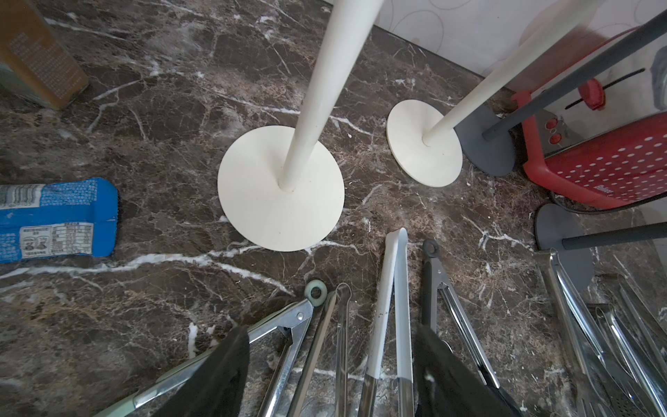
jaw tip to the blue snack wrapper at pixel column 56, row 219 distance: 23.0cm
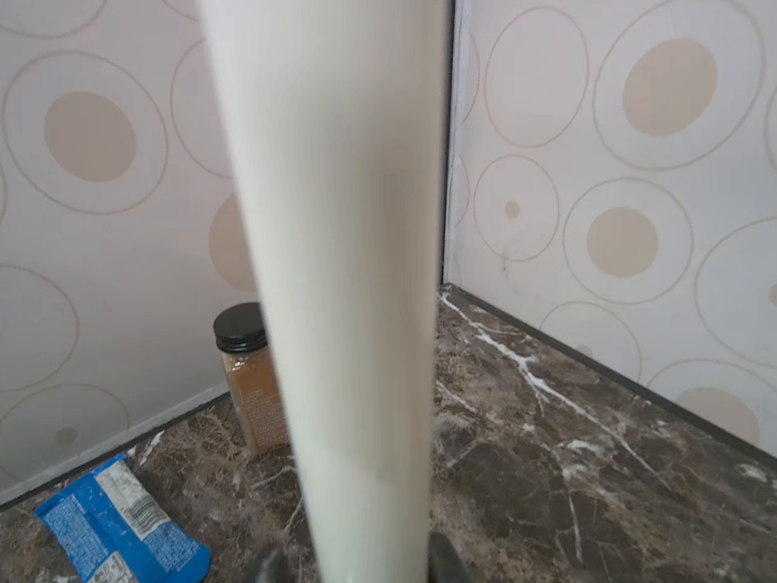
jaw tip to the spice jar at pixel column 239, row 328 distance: 20.5cm
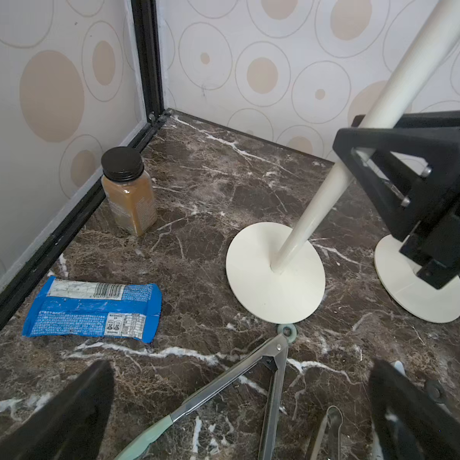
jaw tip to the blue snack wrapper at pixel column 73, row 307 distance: 26.0cm
